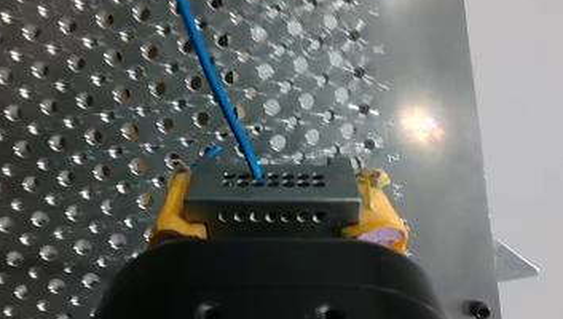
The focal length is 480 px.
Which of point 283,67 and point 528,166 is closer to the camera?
point 283,67

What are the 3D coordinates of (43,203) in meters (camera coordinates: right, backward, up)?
(-0.134, -0.267, -0.025)

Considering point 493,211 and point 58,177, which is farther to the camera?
point 493,211

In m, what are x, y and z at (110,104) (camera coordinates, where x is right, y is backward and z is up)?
(-0.094, -0.262, 0.030)

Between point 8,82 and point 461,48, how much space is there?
0.248m

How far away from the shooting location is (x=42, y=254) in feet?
0.890

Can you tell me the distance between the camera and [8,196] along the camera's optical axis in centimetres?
26.6

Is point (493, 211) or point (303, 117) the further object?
point (493, 211)

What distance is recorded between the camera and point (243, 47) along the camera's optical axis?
0.260 m

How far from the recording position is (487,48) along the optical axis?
0.272 metres

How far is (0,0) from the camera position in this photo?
25.2 centimetres

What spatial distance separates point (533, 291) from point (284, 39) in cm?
21.6

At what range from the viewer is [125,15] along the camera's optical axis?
25.5 centimetres

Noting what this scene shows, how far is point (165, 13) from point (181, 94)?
44mm

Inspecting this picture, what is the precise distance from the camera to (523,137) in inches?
11.05

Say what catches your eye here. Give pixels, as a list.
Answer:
- stiff connector (270, 190)

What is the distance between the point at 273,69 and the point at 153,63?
65mm

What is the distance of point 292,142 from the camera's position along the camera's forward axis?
269 millimetres
